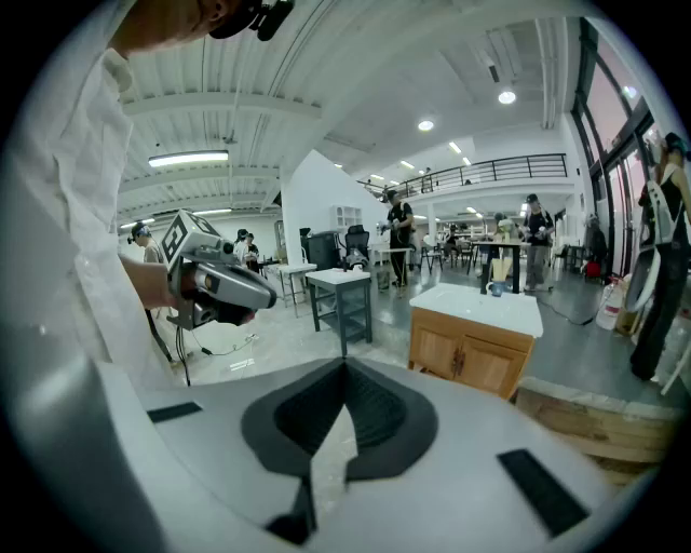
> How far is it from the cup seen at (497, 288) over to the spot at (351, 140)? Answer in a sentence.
Measured point to point, the cup seen at (497, 288) and the spot at (351, 140) are 7.78 m apart.
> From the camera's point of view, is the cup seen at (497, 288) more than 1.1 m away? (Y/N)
N.
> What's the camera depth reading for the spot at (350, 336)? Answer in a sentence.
The spot at (350, 336) lies at roughly 1.62 m from the camera.
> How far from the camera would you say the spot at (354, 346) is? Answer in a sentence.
The distance between the lens and the spot at (354, 346) is 1.72 m.
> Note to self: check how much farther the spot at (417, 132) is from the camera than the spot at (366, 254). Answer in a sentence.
Relative to the spot at (366, 254), the spot at (417, 132) is further back by 1.65 m.
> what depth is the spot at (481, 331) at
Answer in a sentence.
From the viewpoint of this photo, the spot at (481, 331) is 0.56 m away.
